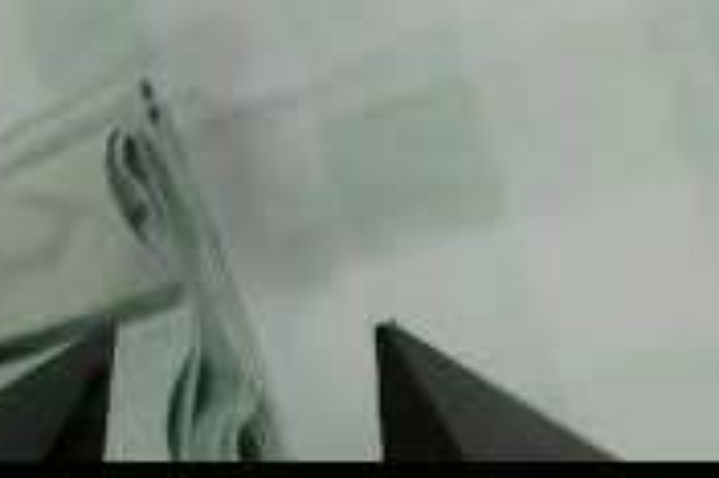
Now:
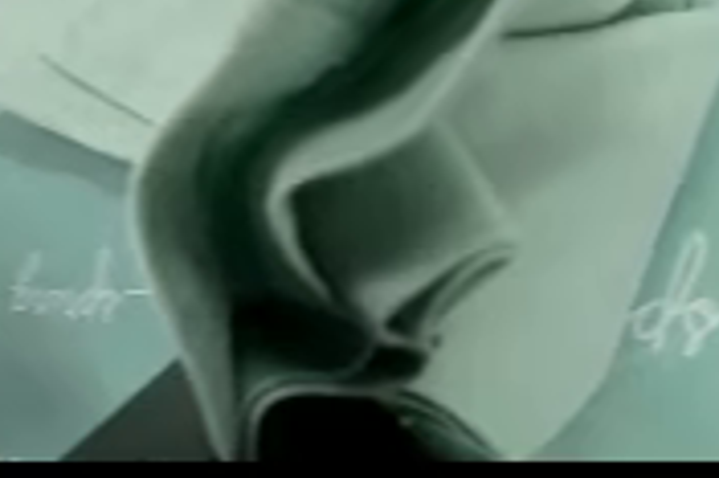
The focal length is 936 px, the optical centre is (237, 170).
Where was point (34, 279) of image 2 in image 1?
out of view
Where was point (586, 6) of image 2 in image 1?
out of view
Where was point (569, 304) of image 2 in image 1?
out of view
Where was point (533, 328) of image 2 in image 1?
out of view
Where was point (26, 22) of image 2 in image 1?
out of view
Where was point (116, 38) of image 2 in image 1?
out of view
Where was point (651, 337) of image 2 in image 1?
out of view
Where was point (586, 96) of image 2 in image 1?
out of view
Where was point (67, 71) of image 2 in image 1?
out of view
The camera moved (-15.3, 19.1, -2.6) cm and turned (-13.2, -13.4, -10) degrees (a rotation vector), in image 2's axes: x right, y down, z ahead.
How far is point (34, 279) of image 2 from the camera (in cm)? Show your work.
Same point in image 1: out of view, so can't triangulate
Estimated depth ≈ 57.1 cm
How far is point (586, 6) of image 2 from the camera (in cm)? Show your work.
Same point in image 1: out of view, so can't triangulate
Estimated depth ≈ 33.9 cm
